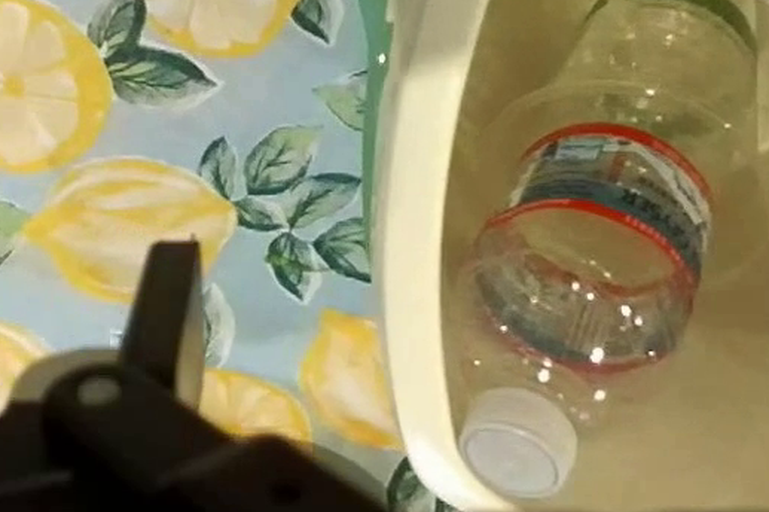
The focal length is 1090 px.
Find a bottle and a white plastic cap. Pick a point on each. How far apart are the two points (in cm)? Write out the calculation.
Bottle: pixel (622, 145), depth ≈ 32.4 cm
White plastic cap: pixel (516, 430), depth ≈ 27.1 cm
Difference across the image ≈ 8.3 cm
Depth difference = 32.4 − 27.1 = 5.3 cm
Straight-line distance = √(difference across the image² + depth difference²) = √(8.3² + 5.3²) = 9.8 cm
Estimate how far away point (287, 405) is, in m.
0.535
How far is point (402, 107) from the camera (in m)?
0.251
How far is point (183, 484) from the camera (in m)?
0.092
